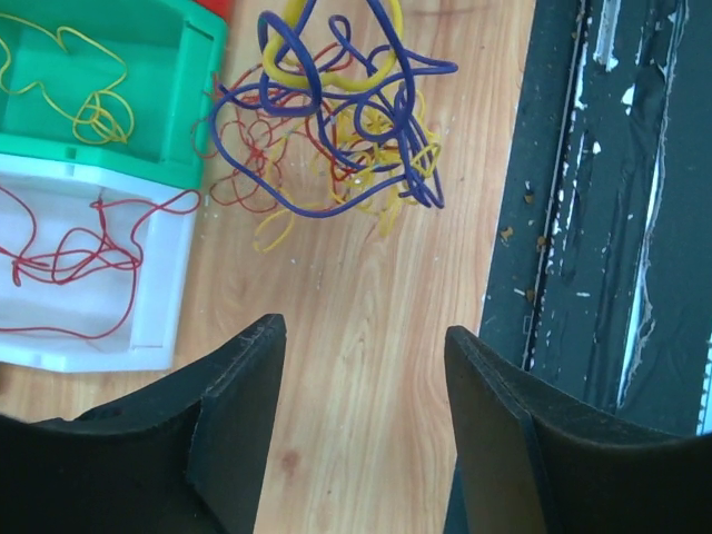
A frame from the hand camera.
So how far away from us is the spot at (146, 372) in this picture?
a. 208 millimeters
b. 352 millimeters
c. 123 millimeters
b. 352 millimeters
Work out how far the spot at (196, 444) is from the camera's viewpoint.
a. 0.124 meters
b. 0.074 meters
b. 0.074 meters
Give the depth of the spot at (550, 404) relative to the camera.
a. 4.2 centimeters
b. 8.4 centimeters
b. 8.4 centimeters
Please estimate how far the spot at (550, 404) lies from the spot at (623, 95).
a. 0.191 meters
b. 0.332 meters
b. 0.332 meters
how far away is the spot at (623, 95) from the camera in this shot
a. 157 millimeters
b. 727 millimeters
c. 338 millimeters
c. 338 millimeters
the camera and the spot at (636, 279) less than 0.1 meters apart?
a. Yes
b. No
b. No
